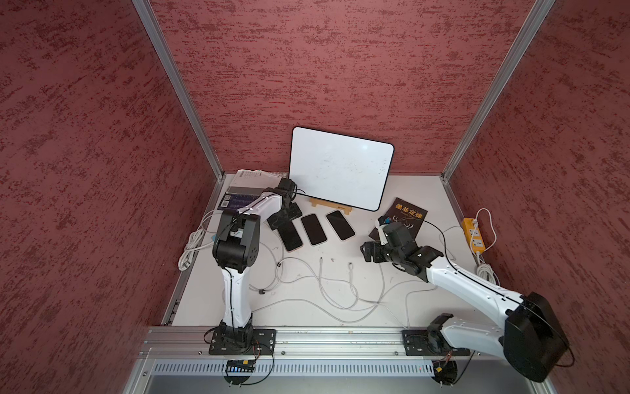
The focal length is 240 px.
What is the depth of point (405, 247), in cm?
64.7
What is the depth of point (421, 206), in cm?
109.5
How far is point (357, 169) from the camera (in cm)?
97.1
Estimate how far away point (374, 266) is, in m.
0.919
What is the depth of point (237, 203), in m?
1.085
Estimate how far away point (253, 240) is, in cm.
56.0
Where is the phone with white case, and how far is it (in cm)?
(315, 234), 99.5 cm
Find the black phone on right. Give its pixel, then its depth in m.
(342, 228), 1.013 m
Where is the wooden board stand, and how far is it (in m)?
(314, 201), 1.071 m
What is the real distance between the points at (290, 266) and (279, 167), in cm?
54.8
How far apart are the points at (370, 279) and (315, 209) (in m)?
0.379
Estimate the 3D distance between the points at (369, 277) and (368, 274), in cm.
1.1
